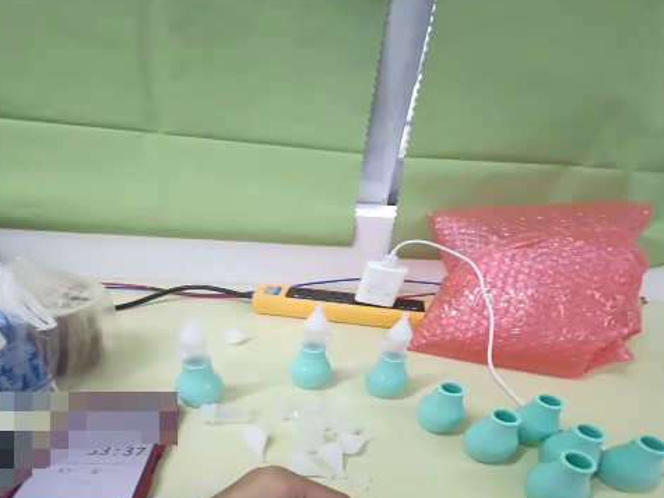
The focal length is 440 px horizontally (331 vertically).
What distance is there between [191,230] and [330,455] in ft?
1.272

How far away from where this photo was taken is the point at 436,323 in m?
0.461

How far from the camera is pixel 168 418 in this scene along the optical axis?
31.9cm

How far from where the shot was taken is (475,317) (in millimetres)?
450

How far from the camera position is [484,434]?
0.968 ft

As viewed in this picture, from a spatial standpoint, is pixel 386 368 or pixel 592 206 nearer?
pixel 386 368

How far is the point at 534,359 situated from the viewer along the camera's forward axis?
1.386 ft

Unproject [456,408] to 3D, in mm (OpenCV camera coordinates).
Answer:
(98, 161, 320)

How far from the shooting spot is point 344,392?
0.374m

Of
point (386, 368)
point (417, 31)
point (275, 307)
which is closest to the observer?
point (386, 368)

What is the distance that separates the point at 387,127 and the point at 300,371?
0.418 meters

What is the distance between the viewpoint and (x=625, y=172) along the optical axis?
1.814 feet

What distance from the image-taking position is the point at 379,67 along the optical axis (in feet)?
1.877

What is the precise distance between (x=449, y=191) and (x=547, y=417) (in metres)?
0.365

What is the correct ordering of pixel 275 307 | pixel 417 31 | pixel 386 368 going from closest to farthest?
1. pixel 386 368
2. pixel 275 307
3. pixel 417 31

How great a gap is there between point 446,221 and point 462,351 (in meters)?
0.209

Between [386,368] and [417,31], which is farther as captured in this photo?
[417,31]

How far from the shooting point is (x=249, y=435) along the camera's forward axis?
0.299 meters

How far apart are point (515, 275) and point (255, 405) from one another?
1.000 feet

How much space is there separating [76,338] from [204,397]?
0.392 ft

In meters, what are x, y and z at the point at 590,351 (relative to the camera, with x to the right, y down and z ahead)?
(0.254, 0.130, 0.421)

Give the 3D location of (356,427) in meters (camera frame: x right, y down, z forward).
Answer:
(0.020, 0.185, 0.322)
